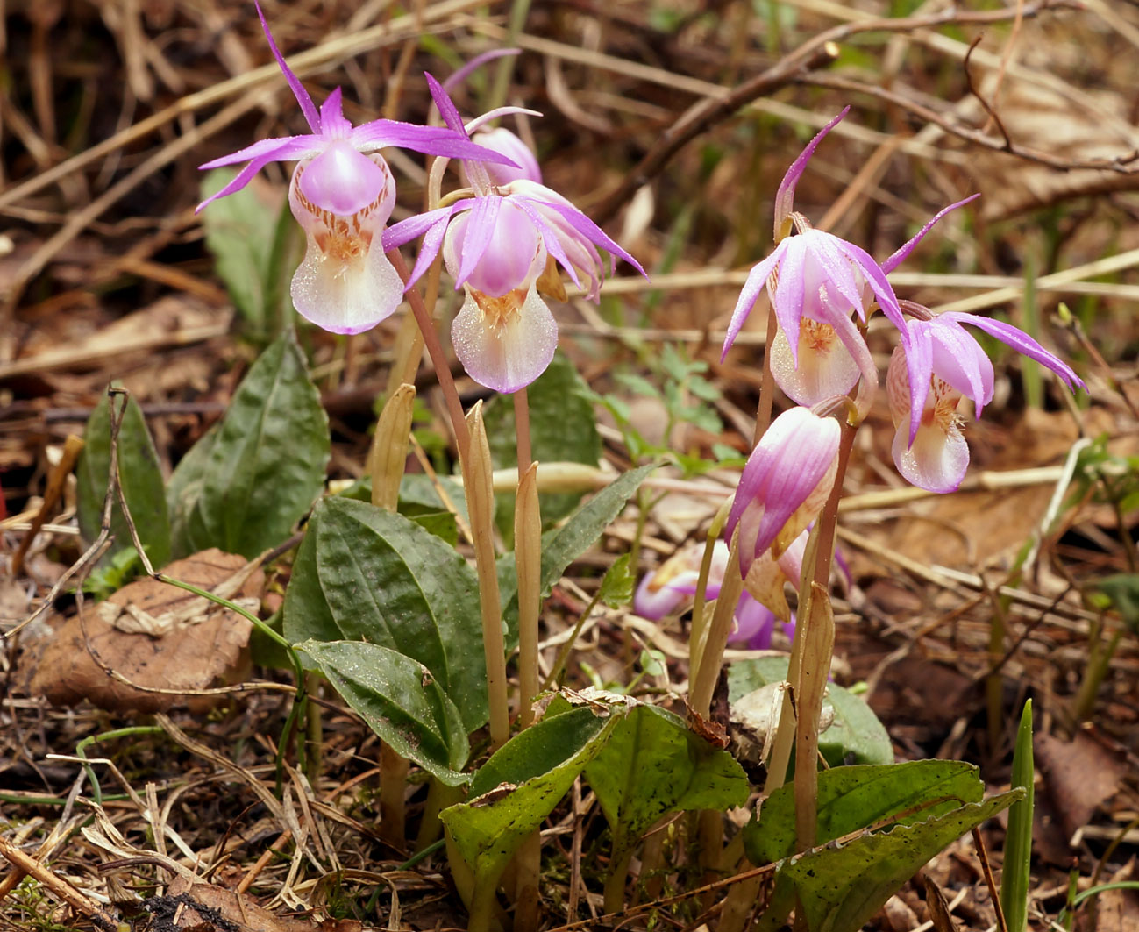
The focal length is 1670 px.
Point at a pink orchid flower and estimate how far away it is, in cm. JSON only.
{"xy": [505, 263], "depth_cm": 22.8}
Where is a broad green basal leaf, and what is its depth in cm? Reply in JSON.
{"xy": [389, 594], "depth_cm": 27.5}
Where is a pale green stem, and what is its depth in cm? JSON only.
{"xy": [718, 635], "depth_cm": 25.3}
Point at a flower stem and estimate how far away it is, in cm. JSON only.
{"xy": [817, 654], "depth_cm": 23.8}
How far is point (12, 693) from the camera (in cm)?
31.4
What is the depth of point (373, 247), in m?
0.233
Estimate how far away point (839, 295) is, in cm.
22.8
